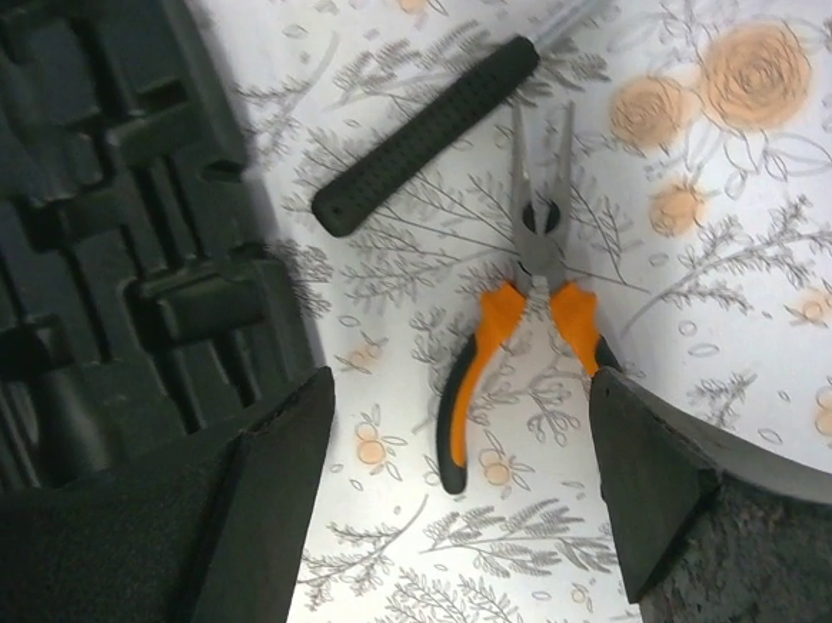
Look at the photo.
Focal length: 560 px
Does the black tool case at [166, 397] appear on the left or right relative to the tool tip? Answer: left
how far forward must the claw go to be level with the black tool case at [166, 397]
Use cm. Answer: 4.2
